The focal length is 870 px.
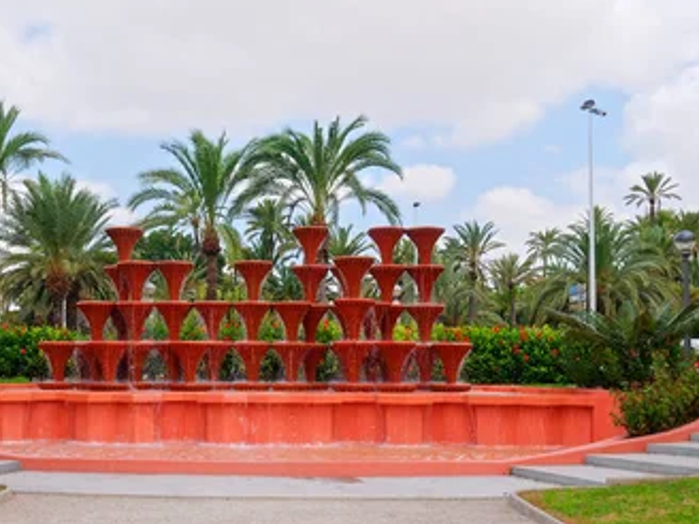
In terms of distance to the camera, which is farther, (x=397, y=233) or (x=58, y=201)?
(x=58, y=201)

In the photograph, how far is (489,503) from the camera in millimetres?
10453

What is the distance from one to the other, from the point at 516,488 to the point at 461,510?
1.74 m

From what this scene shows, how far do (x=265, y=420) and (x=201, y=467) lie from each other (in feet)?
14.6

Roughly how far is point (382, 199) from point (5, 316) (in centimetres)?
3103

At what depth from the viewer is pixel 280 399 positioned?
54.3ft

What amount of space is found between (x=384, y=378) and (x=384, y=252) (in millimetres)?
3098

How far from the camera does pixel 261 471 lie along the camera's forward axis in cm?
1215

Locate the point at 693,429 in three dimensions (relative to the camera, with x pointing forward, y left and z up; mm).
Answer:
(13781, -5187, -2569)

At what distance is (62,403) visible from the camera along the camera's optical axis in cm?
1704

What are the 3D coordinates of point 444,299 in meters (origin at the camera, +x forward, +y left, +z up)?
(48.62, -5.10, -2.10)

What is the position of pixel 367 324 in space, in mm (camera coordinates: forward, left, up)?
(23926, -468, -1729)

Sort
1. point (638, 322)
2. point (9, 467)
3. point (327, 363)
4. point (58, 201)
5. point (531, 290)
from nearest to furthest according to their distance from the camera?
point (9, 467)
point (638, 322)
point (327, 363)
point (58, 201)
point (531, 290)

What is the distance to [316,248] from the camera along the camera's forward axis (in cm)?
2183

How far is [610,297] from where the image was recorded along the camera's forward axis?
43214 mm

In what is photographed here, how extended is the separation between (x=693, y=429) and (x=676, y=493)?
3.96 meters

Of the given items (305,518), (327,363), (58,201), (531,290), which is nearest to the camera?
(305,518)

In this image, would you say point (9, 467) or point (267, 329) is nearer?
point (9, 467)

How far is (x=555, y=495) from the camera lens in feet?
33.8

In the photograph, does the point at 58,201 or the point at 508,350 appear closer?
the point at 508,350

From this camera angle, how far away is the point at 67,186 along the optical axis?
34.9m

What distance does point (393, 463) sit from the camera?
12.4 metres

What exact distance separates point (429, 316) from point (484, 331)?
18.2 ft
